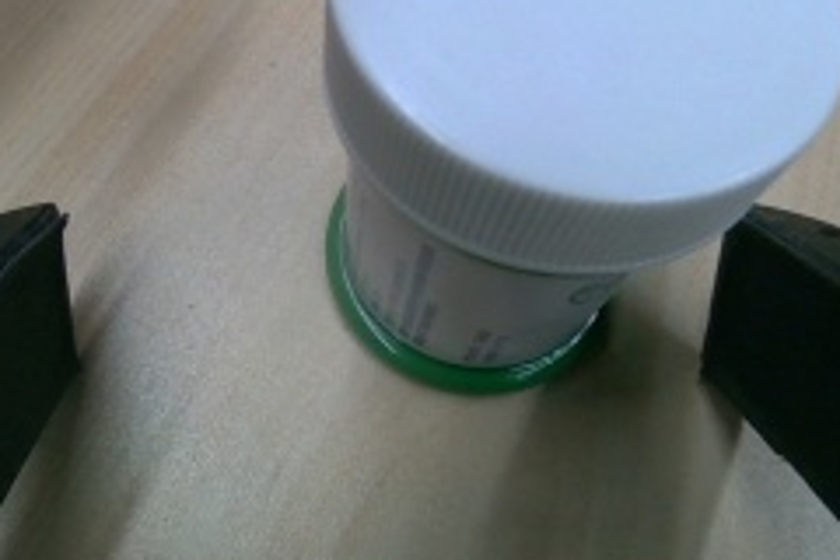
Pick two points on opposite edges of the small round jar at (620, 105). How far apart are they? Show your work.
Actual size ≈ 3.7 cm
Opposite edges: (330, 105), (834, 105)
Size in the image = 834 - 330 = 504 px
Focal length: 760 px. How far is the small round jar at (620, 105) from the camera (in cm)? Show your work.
Distance = focal length × actual size / size in the image = 760 × 3.7 / 504 = 5.6 cm
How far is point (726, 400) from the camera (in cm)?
10.0
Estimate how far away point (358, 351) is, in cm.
10.2
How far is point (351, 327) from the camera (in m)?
0.10
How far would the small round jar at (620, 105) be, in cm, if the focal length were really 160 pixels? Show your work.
Distance = focal length × actual size / size in the image = 160 × 3.7 / 504 = 1.2 cm
